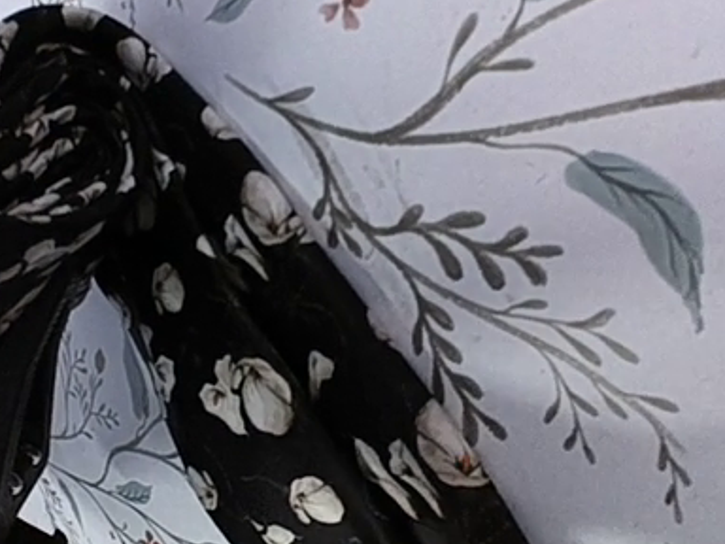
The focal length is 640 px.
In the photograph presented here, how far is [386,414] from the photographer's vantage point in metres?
0.111

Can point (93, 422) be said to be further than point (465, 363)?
Yes

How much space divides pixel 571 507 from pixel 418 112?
66mm

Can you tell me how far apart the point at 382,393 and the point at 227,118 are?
0.066 meters

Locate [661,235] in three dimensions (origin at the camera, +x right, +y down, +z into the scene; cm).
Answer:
(3.9, -0.5, 7.9)

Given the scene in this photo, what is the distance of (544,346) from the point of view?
0.304 feet

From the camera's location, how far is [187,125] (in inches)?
5.20

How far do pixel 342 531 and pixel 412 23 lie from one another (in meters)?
0.092

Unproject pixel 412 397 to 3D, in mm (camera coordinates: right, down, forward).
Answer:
(9, 21, 108)

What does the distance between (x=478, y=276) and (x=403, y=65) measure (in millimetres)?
36

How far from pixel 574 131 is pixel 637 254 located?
1.8 cm

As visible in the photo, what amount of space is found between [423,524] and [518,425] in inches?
1.04

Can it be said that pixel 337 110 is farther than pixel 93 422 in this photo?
No

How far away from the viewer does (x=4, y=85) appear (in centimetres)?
12.5

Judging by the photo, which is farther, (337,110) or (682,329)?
(337,110)

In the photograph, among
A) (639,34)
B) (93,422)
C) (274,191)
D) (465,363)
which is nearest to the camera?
(639,34)

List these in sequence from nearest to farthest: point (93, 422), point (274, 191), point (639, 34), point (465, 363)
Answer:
point (639, 34), point (465, 363), point (274, 191), point (93, 422)

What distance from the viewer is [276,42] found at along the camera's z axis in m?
0.118

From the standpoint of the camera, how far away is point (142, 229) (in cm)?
14.3

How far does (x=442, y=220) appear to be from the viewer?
0.101m

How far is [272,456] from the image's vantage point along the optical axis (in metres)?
0.124

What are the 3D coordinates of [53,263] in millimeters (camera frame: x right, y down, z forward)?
(-63, -2, 121)

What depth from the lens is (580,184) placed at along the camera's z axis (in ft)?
0.278
